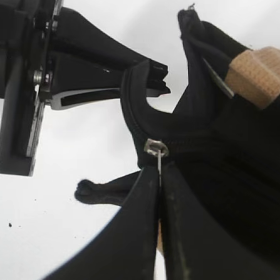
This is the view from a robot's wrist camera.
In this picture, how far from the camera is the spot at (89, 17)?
0.383 m.

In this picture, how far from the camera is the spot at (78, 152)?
0.363 m.

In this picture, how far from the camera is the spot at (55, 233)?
0.359 m.

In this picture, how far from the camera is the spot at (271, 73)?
0.137 m.

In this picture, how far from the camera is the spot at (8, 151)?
0.182 m.

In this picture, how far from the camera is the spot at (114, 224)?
0.081 m.

